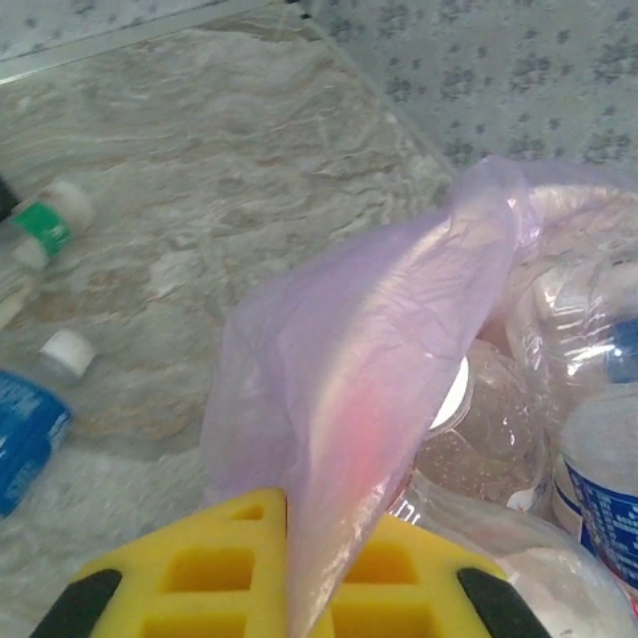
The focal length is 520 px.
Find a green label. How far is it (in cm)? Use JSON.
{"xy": [37, 218], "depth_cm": 36.4}
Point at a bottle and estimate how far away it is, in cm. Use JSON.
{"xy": [483, 451], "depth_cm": 16.7}
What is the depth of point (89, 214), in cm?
39.8
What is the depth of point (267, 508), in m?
0.079
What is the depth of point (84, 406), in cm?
36.8
